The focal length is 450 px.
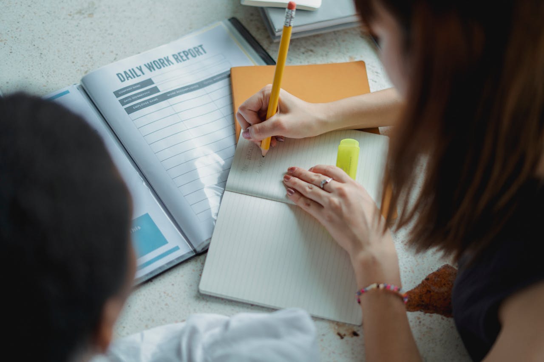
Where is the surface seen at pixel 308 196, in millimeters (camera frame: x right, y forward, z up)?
(56, 683, -23)

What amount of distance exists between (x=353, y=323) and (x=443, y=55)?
0.38 m

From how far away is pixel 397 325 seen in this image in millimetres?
590

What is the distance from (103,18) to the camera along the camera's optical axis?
905mm

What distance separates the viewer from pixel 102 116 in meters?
0.78

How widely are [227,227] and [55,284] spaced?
359 mm

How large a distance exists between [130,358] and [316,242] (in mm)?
296

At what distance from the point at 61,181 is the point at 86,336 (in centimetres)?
13

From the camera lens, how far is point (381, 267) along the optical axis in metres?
0.63

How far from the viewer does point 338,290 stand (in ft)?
2.07

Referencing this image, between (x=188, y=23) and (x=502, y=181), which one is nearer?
(x=502, y=181)

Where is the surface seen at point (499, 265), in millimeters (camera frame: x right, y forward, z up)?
(267, 523, -99)

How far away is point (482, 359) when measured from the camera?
23.0 inches

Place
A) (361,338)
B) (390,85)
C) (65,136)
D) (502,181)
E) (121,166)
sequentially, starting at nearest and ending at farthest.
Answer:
(65,136)
(502,181)
(361,338)
(121,166)
(390,85)

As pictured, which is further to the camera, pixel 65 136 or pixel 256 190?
pixel 256 190

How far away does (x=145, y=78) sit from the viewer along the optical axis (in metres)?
0.82

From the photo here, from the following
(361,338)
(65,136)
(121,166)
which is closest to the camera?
(65,136)

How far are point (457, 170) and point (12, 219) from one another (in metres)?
0.43

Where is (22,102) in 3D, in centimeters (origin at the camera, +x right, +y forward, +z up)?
(-21, 37, 6)

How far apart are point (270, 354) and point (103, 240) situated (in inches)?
10.8

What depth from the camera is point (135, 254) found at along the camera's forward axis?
46 cm

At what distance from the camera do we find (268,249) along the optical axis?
65 centimetres
